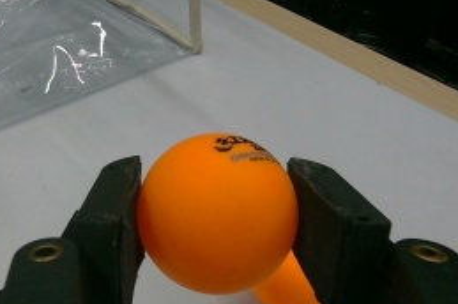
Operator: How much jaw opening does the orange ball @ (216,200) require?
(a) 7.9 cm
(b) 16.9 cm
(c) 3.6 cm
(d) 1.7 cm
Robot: (c)
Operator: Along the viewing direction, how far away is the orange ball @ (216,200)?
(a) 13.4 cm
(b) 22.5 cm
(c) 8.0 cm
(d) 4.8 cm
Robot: (c)
